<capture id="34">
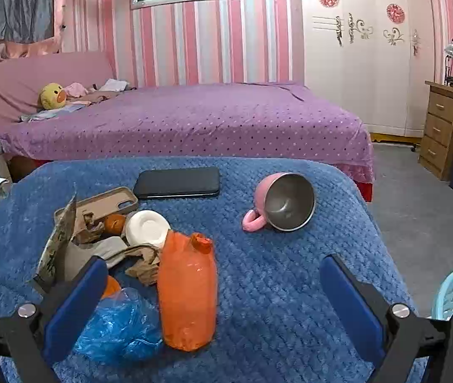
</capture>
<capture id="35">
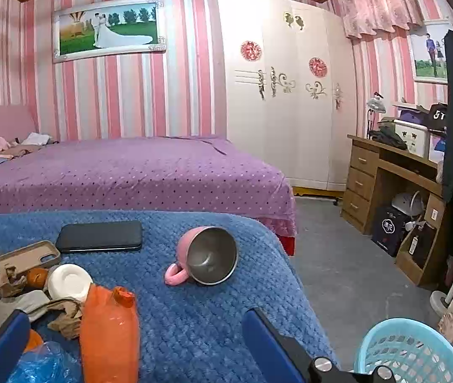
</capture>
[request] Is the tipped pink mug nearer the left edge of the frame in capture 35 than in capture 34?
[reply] yes
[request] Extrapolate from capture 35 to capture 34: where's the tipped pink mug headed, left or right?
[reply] right
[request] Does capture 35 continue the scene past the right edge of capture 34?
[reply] yes
